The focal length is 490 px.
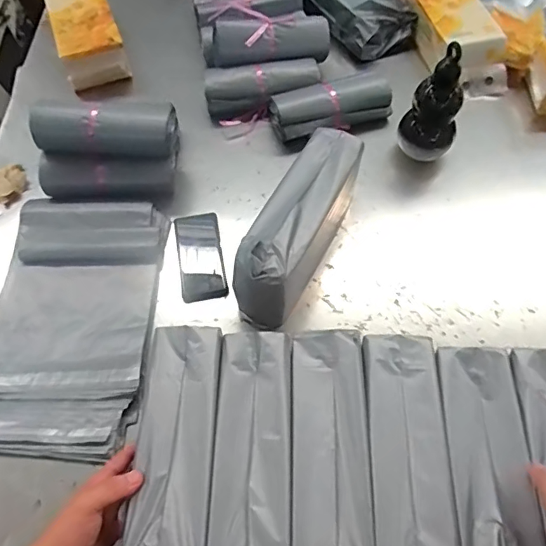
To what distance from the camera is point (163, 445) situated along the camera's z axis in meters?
0.556

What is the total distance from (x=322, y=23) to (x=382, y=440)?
0.871 m

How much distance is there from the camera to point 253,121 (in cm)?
103.4

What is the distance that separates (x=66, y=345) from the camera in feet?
2.486

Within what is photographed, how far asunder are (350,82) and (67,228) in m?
0.614

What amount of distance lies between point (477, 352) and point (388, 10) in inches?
34.05

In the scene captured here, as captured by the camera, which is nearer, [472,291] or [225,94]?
[472,291]

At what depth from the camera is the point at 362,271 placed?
838 millimetres

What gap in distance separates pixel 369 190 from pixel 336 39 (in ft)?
1.502

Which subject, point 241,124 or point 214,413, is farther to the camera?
point 241,124

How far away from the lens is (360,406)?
57.8cm

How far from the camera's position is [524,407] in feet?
1.883

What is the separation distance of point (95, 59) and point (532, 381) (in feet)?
3.333

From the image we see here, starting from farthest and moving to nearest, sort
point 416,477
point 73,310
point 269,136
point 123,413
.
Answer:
point 269,136 → point 73,310 → point 123,413 → point 416,477

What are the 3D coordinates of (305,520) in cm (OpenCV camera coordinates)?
(3.5, 26.2, 51.8)

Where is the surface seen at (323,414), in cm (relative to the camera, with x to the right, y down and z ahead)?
(6.0, 16.7, 57.9)

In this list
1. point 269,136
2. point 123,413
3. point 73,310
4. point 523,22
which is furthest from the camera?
point 523,22

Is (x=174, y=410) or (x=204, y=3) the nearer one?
(x=174, y=410)

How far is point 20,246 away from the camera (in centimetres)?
85.1

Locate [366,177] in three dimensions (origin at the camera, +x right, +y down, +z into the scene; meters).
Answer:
(0.179, -0.182, 0.935)

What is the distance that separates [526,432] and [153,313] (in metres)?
0.546

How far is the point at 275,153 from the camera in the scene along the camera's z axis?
38.51 inches

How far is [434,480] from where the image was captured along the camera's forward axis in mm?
533
